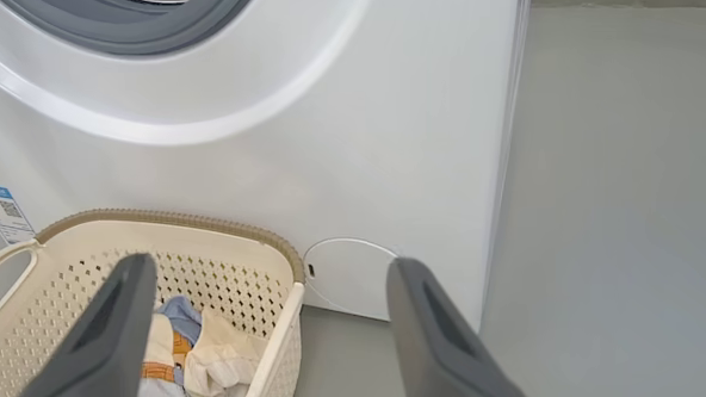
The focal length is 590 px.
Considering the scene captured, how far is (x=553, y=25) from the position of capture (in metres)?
1.019

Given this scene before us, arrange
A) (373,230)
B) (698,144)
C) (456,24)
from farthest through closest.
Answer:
1. (698,144)
2. (373,230)
3. (456,24)

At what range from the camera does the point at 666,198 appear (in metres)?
0.692

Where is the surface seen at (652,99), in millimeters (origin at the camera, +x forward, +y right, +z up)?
(836, 385, 129)

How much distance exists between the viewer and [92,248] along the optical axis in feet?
1.812

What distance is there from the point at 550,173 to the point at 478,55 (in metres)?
0.410

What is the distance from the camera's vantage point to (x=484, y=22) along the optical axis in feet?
1.128

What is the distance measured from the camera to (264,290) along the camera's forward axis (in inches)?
21.08

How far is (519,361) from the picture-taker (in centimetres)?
54.5

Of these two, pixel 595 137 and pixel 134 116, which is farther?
pixel 595 137

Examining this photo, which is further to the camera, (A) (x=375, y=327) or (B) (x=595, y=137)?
(B) (x=595, y=137)

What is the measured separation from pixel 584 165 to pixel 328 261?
37.3 centimetres

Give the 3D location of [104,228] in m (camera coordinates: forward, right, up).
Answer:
(0.546, -0.239, -0.031)

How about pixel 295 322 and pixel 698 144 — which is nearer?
pixel 295 322

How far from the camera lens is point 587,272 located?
0.621m

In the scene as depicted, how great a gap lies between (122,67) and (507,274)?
41.4 centimetres

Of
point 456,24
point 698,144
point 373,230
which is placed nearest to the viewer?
point 456,24

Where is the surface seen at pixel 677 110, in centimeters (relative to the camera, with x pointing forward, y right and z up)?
(81.5, 40.5, 11.2)

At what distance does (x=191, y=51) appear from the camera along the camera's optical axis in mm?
432

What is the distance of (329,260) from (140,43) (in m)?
0.240

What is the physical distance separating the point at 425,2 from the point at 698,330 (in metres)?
0.404

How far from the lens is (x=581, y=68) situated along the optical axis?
909 millimetres

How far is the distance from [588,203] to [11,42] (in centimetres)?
60.5
